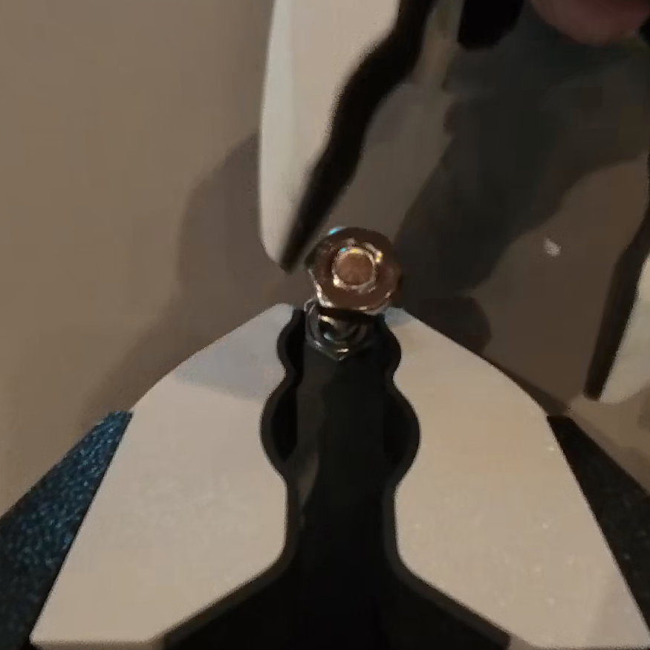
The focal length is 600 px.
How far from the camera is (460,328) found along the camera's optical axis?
0.492 feet

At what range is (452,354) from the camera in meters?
0.109

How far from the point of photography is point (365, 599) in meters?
0.128

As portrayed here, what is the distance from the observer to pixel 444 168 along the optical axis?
16.5 centimetres

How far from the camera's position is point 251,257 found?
15.3cm

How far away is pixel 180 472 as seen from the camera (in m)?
0.083

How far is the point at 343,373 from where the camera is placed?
0.474ft

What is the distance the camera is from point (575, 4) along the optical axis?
13.6 cm

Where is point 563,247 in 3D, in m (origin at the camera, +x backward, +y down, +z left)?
(-0.159, -0.019, -0.064)

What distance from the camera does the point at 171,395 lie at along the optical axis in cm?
9.9
